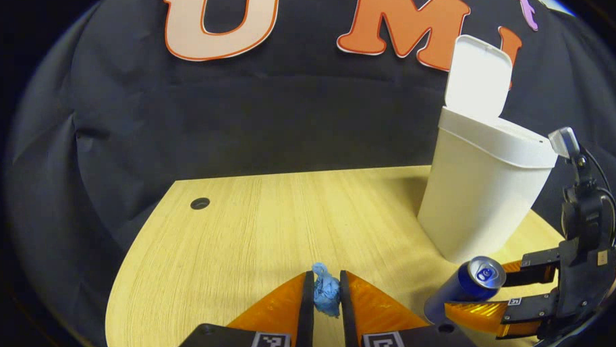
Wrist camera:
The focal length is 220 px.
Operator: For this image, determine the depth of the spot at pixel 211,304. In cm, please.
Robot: The camera is 27.3 centimeters from the spot at pixel 211,304.
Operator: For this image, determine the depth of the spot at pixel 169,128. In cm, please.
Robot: The camera is 46.3 centimeters from the spot at pixel 169,128.
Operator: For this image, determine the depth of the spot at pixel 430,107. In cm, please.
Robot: The camera is 52.8 centimeters from the spot at pixel 430,107.
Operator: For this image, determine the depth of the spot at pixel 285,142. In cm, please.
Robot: The camera is 55.5 centimeters from the spot at pixel 285,142.
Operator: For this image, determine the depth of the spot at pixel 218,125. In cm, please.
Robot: The camera is 49.2 centimeters from the spot at pixel 218,125.
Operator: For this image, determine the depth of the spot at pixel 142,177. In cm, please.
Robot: The camera is 49.2 centimeters from the spot at pixel 142,177.
